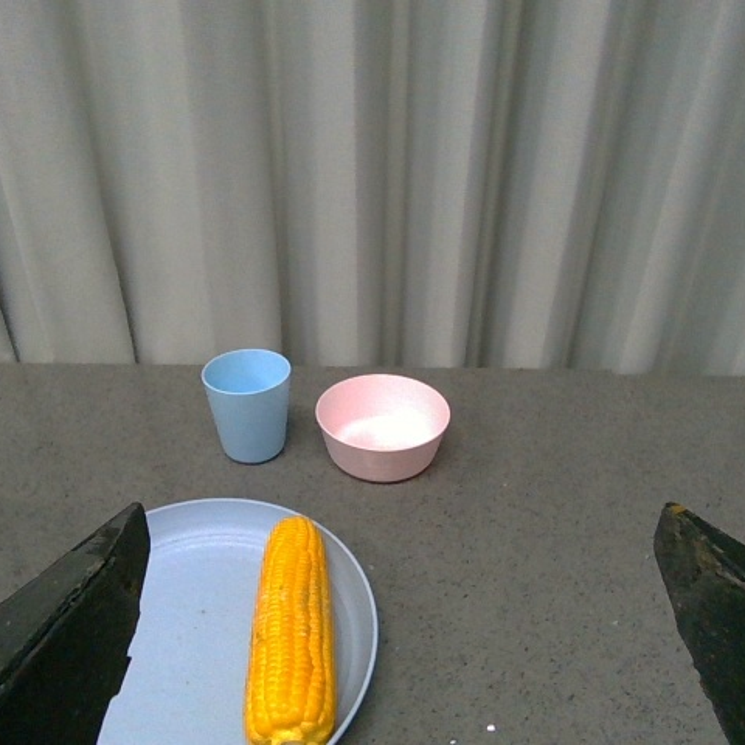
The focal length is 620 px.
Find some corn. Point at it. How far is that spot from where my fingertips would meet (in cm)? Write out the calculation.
Where the fingertips would meet: at (387, 519), depth ≈ 10.0 cm
Corn: at (292, 655), depth ≈ 33.1 cm
Ahead = object depth − fingertip depth = 33.1 − 10.0 = 23.1 cm
Right of the fingertips ≈ -3.3 cm
Down from the fingertips ≈ 12.6 cm
Distance = √(ahead² + right² + down²) = √(23.1² + (-3.3)² + 12.6²) = 26.5 cm
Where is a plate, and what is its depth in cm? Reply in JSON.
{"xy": [180, 694], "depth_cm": 36.3}
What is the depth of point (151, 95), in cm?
56.8
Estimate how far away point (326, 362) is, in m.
0.727
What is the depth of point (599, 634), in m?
0.400
